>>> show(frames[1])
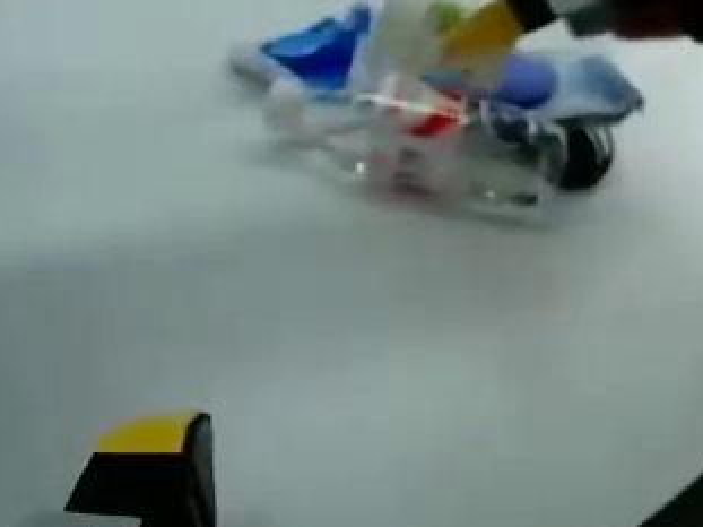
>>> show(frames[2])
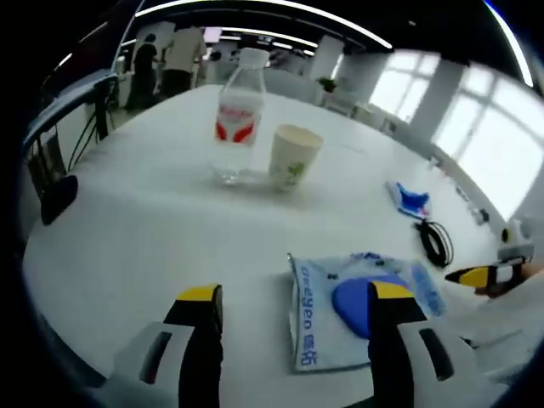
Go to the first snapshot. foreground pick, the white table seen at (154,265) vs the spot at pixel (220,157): the white table seen at (154,265)
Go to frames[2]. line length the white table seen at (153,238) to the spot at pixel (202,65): 3750mm
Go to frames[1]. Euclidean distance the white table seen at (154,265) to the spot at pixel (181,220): 32mm
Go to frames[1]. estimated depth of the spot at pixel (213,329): 208mm
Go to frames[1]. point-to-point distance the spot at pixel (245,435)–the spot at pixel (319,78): 265mm
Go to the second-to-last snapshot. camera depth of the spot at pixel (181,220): 247mm
